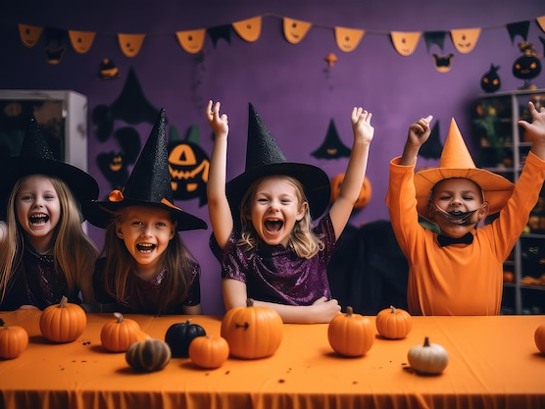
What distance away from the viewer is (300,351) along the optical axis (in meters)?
2.01

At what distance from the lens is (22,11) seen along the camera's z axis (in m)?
5.46

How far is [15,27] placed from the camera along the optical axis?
5472mm

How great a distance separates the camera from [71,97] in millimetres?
5016

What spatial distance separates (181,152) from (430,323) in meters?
3.57

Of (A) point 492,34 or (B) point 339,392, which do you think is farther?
(A) point 492,34

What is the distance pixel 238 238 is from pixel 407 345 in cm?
93

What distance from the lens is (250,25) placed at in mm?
5468

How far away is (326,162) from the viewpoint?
552 cm

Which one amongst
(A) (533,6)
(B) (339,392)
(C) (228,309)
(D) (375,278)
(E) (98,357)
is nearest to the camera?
(B) (339,392)

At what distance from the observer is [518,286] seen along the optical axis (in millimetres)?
5137

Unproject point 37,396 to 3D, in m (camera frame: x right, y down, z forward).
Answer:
(-0.68, 0.56, 1.66)

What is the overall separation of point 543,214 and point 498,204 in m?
2.59

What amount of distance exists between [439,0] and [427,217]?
323 centimetres

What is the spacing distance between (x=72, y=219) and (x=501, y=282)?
2.18m

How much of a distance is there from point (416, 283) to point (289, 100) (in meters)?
3.10

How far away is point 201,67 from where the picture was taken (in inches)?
218

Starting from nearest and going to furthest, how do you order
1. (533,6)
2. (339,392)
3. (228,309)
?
(339,392) → (228,309) → (533,6)

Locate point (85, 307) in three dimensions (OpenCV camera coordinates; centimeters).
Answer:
(-94, 52, 287)

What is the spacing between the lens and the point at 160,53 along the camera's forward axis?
18.2ft

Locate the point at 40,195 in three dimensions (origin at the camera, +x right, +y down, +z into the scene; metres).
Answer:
(-1.14, -0.04, 2.80)

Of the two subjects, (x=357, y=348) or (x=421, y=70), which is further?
(x=421, y=70)
